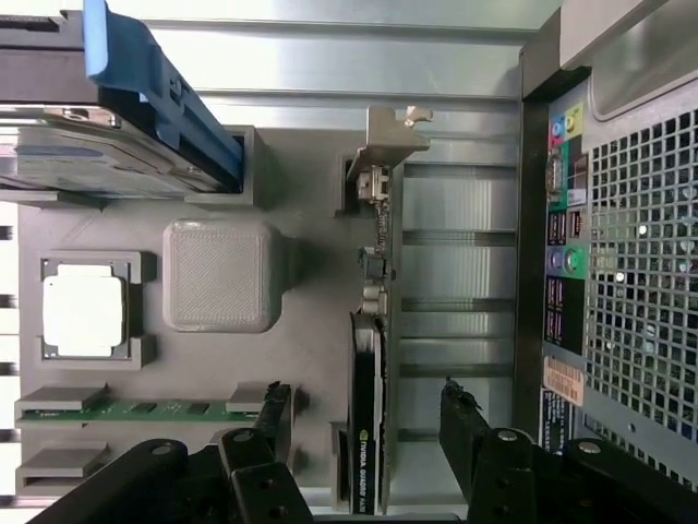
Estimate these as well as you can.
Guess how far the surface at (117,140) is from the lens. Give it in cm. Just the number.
11.7
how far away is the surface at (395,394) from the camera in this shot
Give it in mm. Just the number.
256
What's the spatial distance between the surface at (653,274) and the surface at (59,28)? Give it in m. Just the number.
0.198
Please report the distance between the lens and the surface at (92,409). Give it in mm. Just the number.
228
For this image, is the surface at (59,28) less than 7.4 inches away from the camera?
yep
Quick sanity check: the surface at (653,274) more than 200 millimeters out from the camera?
nope
